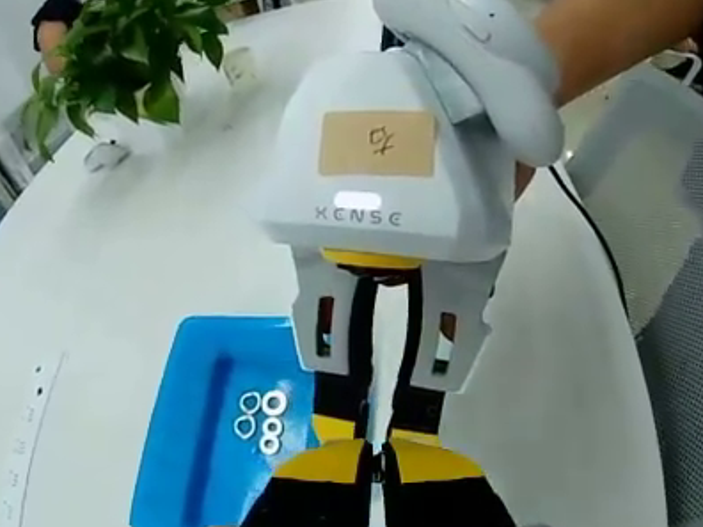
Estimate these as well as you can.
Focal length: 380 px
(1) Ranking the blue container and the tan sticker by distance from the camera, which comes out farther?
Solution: the blue container
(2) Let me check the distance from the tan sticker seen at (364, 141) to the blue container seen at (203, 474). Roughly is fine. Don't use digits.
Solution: twenty-six centimetres
